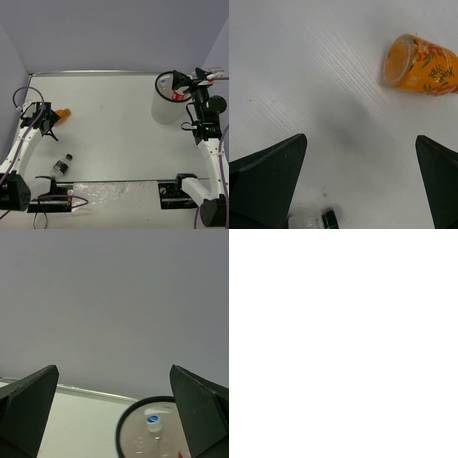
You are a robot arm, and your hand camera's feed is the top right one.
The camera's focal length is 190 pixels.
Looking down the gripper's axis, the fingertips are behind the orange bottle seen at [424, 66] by 0.086 m.
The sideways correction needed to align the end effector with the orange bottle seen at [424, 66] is 0.066 m right.
